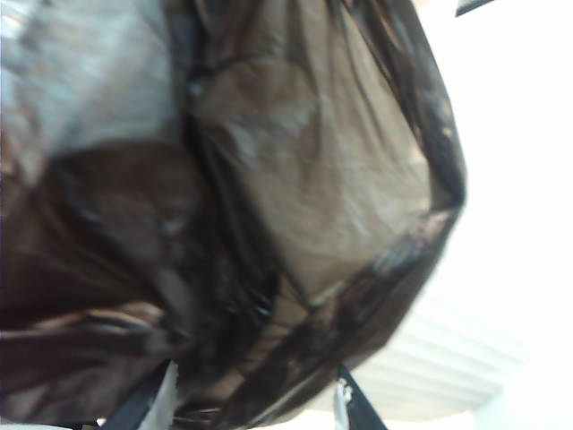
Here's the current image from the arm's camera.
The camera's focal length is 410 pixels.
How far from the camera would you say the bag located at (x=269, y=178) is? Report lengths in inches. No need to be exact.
4 in.

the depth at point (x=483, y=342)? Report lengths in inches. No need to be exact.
8 in.

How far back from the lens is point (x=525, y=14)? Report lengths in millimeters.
343 mm.

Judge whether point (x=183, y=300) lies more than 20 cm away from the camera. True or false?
False.

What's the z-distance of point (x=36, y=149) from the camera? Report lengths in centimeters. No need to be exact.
7 cm.

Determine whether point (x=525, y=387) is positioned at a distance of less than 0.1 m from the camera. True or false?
False.

